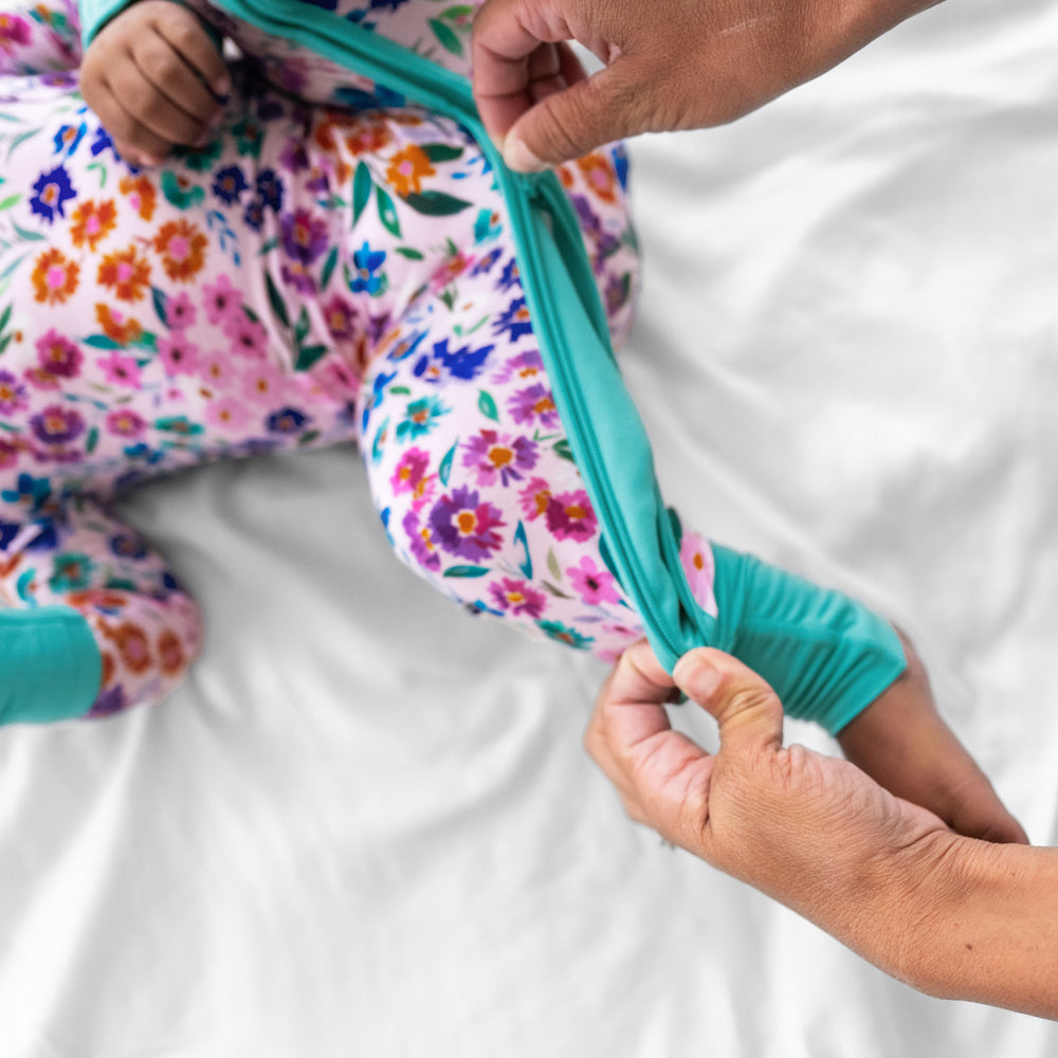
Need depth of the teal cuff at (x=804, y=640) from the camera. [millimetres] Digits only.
536
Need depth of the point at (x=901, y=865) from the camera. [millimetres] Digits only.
450
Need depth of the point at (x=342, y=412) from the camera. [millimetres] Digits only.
599
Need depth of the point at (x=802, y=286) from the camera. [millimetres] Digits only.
656
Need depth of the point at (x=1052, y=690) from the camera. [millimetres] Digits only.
611
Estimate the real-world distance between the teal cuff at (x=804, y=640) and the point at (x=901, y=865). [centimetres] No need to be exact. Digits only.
10
